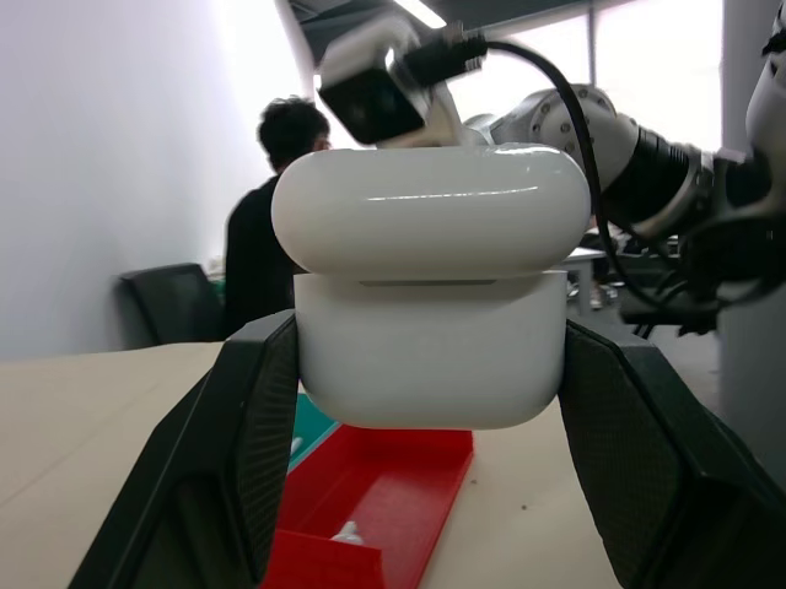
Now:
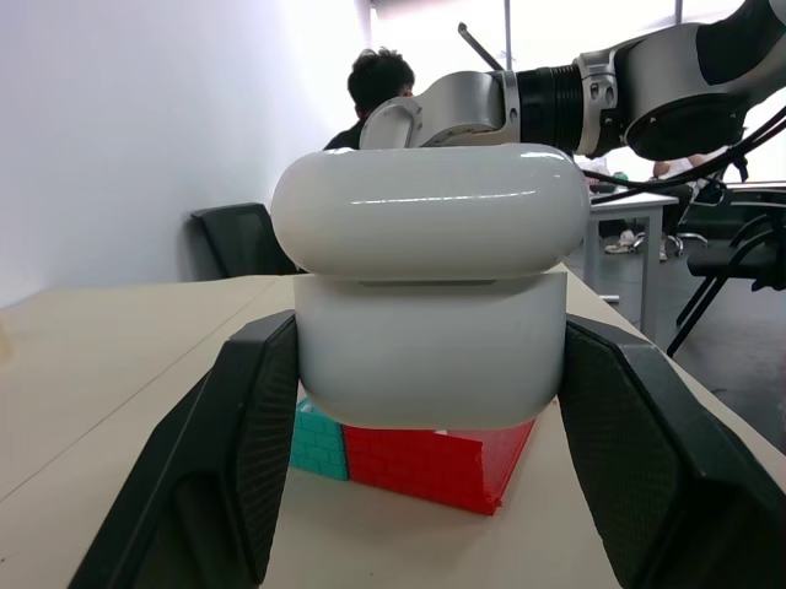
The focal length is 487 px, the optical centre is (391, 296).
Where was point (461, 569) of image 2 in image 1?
out of view
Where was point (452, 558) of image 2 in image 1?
out of view
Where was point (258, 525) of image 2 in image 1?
on the gripper
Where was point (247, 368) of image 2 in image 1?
on the gripper
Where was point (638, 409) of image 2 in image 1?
on the gripper
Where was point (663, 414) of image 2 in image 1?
on the gripper
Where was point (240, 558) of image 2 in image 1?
on the gripper
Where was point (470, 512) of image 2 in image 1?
out of view
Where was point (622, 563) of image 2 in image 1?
on the gripper
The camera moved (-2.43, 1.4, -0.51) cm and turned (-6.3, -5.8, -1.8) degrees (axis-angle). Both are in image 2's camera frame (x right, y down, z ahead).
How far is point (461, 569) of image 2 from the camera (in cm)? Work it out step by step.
In image 1: out of view, so can't triangulate
Depth ≈ 20.4 cm
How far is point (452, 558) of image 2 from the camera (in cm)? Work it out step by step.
In image 1: out of view, so can't triangulate
Depth ≈ 21.1 cm
